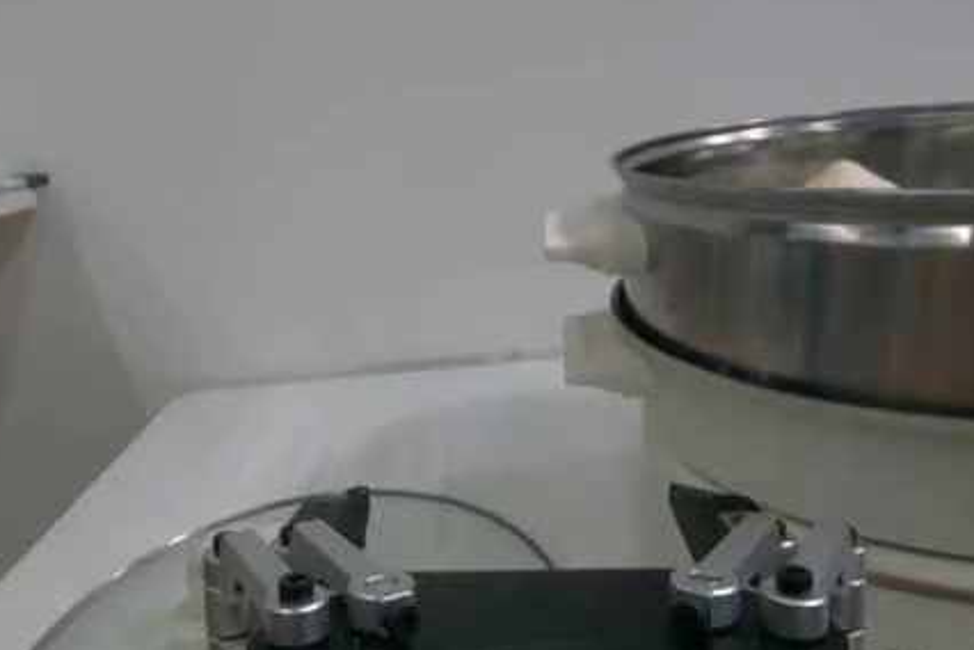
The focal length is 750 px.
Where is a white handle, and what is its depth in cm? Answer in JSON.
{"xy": [595, 234], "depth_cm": 33.7}
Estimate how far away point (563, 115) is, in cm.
66.0
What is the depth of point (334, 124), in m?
0.667
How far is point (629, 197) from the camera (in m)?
0.337
